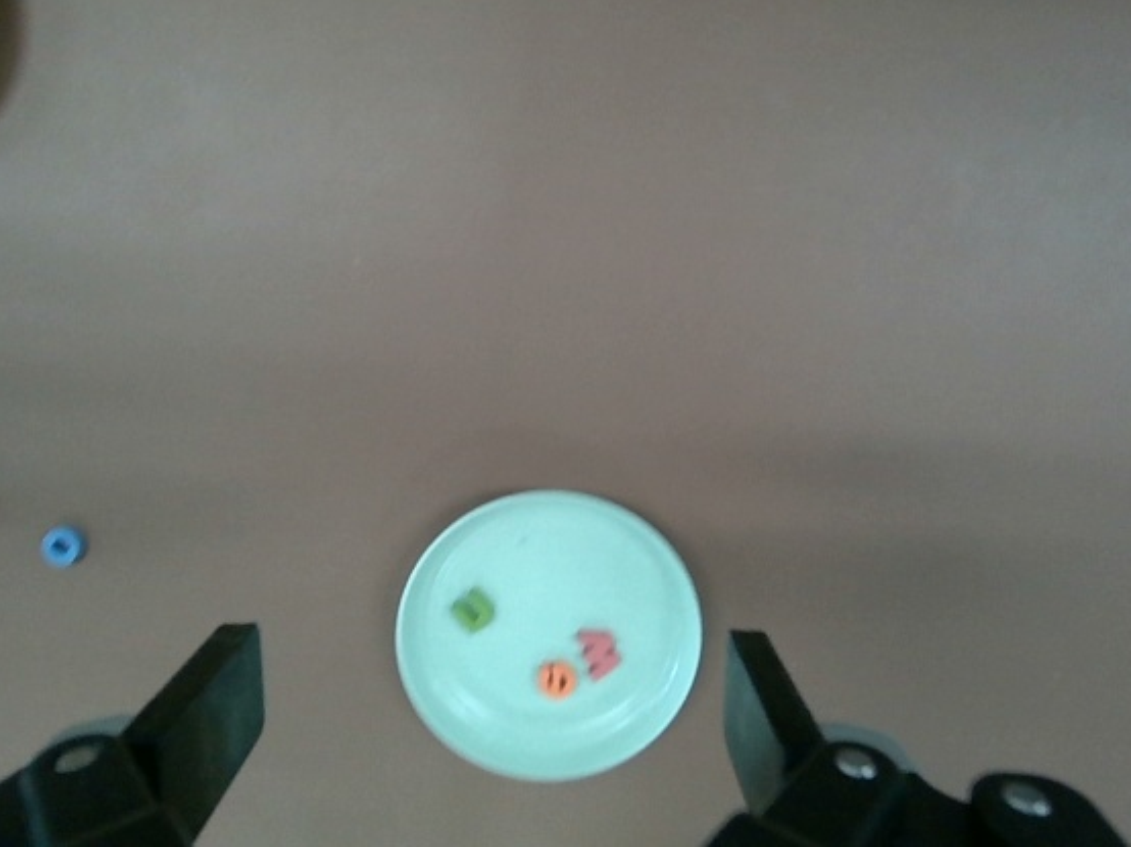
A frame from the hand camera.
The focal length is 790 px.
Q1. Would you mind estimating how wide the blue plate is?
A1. around 19.8 cm

